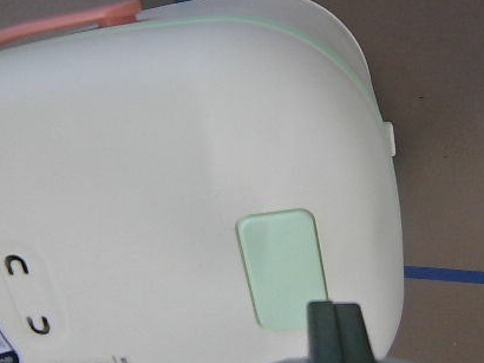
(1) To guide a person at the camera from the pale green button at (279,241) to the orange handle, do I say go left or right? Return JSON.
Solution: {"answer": "left"}
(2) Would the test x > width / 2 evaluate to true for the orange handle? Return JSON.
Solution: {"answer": "no"}
